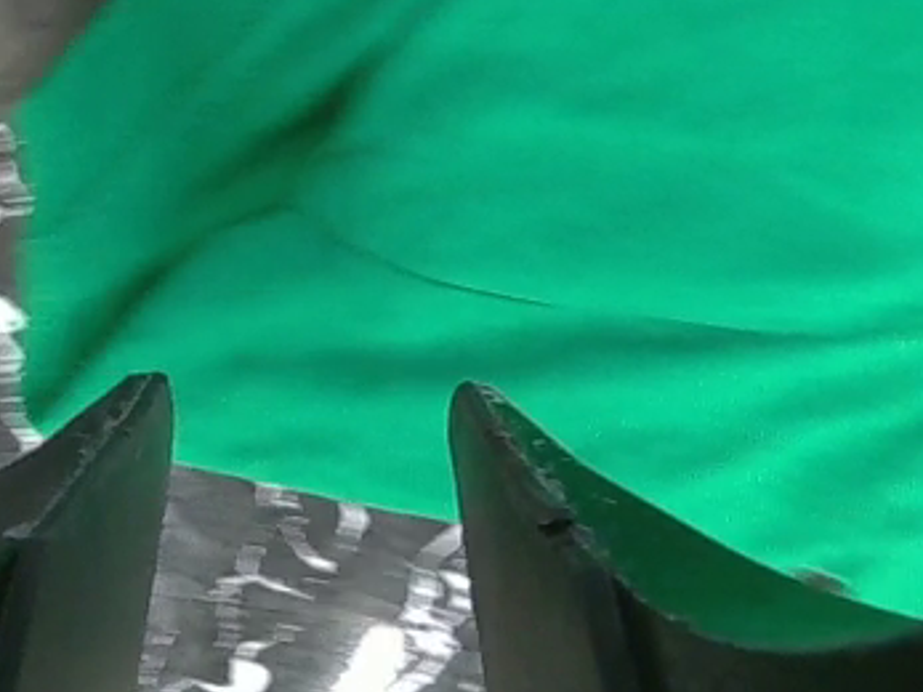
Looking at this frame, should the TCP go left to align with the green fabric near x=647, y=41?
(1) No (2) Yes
1
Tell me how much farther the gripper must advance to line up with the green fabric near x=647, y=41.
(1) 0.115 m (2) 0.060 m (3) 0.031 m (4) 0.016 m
2
